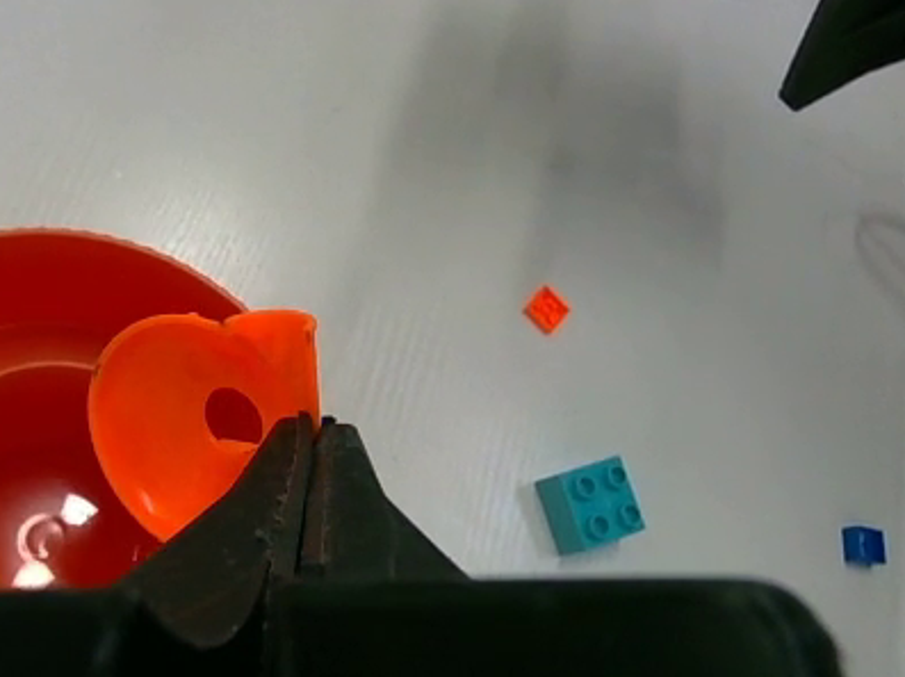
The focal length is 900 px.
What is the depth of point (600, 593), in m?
0.034
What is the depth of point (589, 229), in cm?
42.1
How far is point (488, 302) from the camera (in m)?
0.389
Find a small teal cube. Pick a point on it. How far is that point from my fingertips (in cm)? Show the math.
Where the fingertips would meet: at (316, 445), depth ≈ 14.9 cm
Small teal cube: at (589, 504), depth ≈ 35.4 cm
Ahead = object depth - fingertip depth = 35.4 - 14.9 = 20.5 cm
Right of the fingertips ≈ 9.9 cm
Down from the fingertips ≈ 4.9 cm
Straight-line distance = √(ahead² + right² + down²) = √(20.5² + 9.9² + 4.9²) = 23.3 cm
